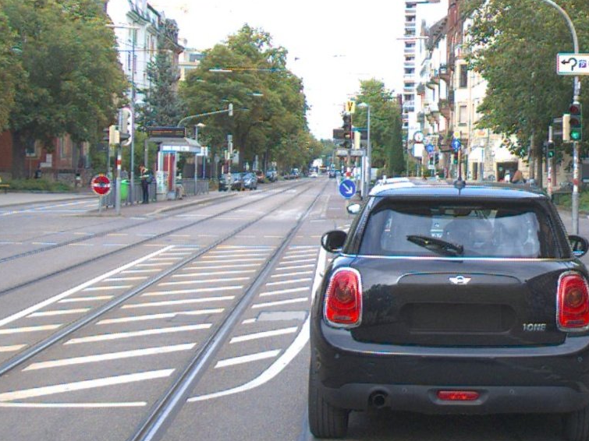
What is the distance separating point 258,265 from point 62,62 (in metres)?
57.5

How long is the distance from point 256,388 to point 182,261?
14.0 meters

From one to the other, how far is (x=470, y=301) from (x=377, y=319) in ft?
1.64

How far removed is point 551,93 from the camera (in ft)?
163

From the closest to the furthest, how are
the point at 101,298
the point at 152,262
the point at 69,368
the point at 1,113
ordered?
the point at 69,368, the point at 101,298, the point at 152,262, the point at 1,113

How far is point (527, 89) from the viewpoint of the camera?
5003 centimetres

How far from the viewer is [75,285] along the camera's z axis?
58.8 feet

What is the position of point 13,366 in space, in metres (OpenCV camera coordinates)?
(-2.24, 1.11, 10.64)

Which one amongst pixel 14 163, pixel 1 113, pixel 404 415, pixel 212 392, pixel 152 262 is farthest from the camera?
pixel 14 163

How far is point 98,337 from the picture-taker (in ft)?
40.6

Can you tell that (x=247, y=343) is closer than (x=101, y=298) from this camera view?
Yes

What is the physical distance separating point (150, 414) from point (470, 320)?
8.76 ft

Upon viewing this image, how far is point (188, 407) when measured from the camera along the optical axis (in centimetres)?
862

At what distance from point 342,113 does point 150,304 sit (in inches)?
1081

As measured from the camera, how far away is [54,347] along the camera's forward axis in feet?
38.6

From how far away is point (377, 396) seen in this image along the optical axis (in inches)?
263

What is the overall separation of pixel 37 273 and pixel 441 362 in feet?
47.5

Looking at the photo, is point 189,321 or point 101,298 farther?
point 101,298

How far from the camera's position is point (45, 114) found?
76390 millimetres

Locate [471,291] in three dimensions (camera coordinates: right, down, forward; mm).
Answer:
(926, 361, 6587)

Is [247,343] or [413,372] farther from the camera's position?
[247,343]

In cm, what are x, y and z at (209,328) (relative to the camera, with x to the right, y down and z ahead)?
(-84, 103, 1294)

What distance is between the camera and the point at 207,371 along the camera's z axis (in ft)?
33.5
